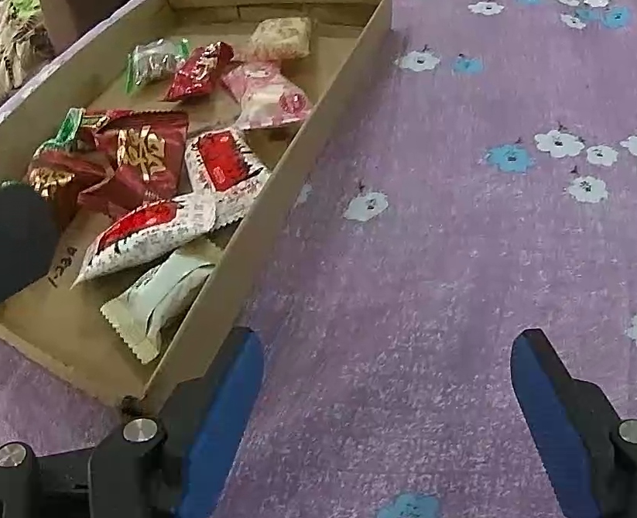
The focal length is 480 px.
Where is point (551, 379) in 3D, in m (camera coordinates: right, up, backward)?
(0.047, -0.026, -0.087)

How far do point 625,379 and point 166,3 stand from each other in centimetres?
41.9

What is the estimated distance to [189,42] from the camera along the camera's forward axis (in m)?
0.342

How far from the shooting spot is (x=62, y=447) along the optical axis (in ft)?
0.517

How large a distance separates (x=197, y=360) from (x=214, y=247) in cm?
5.5

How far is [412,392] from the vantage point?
0.512 feet

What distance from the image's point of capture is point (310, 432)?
0.499 ft

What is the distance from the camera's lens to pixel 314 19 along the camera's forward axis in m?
0.323

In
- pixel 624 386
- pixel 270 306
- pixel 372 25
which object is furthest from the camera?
pixel 372 25

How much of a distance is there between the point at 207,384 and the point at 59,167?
0.644 ft

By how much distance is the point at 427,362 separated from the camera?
0.162 metres

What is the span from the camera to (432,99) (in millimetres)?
253

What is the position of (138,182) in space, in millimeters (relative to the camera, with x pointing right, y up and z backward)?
(-84, 33, -207)

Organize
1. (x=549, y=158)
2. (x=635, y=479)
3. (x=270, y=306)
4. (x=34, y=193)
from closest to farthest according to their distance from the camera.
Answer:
(x=635, y=479) < (x=34, y=193) < (x=270, y=306) < (x=549, y=158)

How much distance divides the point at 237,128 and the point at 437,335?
0.493 ft

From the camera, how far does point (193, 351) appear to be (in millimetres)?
152

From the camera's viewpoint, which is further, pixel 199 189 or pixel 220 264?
pixel 199 189

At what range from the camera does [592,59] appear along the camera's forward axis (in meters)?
0.259

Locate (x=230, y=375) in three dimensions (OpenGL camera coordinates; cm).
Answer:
(-2.0, -2.6, -10.2)

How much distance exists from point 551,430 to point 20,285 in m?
0.104

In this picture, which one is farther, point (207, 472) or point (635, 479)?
point (207, 472)

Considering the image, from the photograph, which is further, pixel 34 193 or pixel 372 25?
pixel 372 25

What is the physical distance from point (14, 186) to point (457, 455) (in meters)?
0.141
